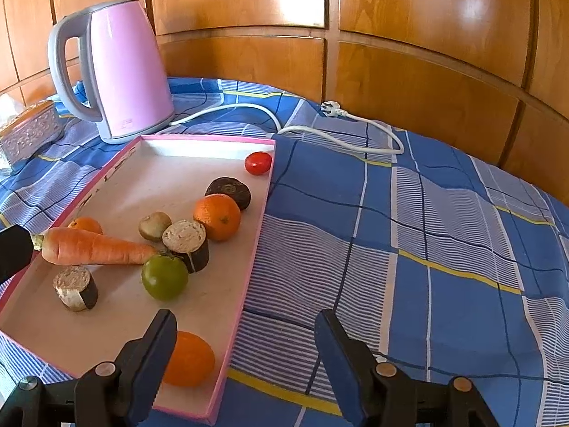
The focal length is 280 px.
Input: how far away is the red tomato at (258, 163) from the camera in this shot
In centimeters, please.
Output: Maybe 29.7 cm.
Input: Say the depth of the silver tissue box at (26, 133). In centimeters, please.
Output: Estimated at 41.0 cm.
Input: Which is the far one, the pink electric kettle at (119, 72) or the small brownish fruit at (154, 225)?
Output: My answer is the pink electric kettle.
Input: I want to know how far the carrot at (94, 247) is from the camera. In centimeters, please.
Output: Maybe 19.0 cm.
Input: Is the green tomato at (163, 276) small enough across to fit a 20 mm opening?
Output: No
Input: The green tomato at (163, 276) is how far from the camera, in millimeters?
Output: Roughly 181 mm from the viewpoint.
